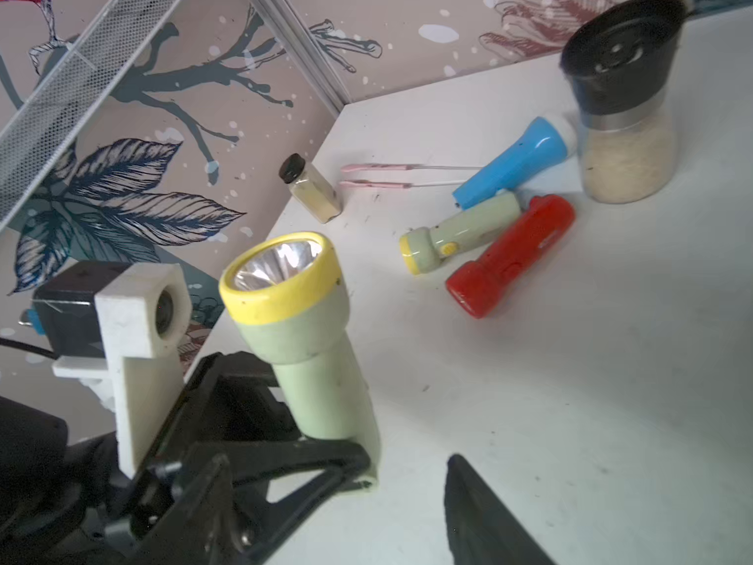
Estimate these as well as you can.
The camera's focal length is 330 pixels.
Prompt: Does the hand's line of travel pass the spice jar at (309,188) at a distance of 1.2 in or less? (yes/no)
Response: No

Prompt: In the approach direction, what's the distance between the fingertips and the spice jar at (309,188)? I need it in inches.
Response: That'd be 17.2 in.

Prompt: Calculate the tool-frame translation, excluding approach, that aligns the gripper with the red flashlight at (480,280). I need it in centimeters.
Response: The gripper should go 12.4 cm right and 4.2 cm down.

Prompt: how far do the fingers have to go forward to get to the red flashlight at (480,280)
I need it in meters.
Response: Estimated 0.202 m.

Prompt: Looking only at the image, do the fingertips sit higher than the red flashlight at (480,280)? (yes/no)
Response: No.

